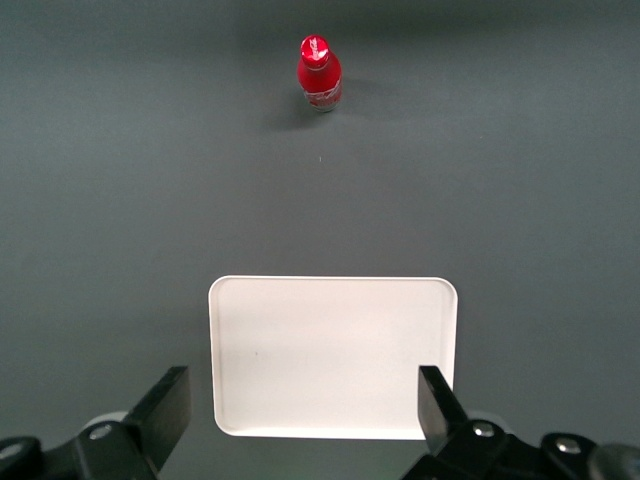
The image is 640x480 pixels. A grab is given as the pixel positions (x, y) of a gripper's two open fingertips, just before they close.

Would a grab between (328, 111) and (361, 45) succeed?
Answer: No

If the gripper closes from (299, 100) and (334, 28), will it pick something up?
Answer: Yes

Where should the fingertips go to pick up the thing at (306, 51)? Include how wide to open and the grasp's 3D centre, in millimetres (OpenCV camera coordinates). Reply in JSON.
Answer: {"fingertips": [[289, 73], [345, 65]], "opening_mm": 60, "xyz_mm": [-7, -182, 408]}

